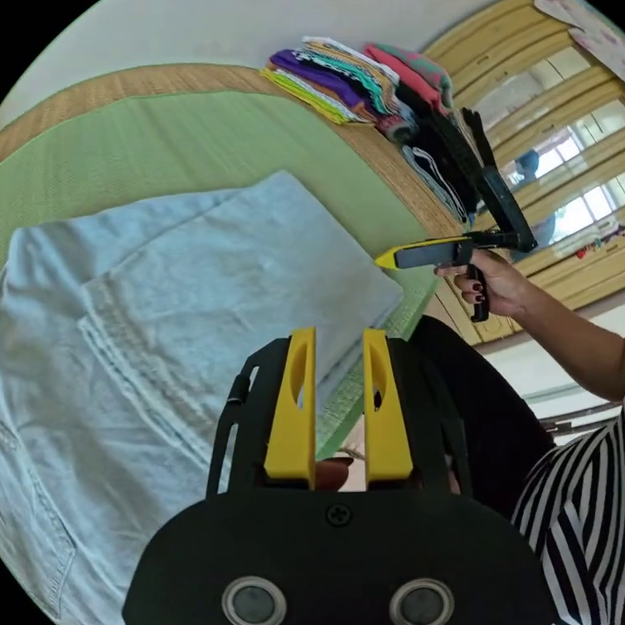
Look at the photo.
Of the surface at (243, 347) and the surface at (433, 482), the camera is closer to the surface at (433, 482).
The distance between the lens and the surface at (403, 477) is 5 cm.
In this photo, of the surface at (514, 377) and the surface at (384, 515), the one closer to the camera is the surface at (384, 515).
The photo places the surface at (202, 520) at a depth of 4 cm.
The real-world distance between the surface at (433, 482) and the surface at (514, 377) is approximately 275 cm.
From the surface at (243, 347) to the surface at (254, 164) it is 43 cm.
Seen from the camera, the surface at (254, 164) lies at a depth of 47 cm.
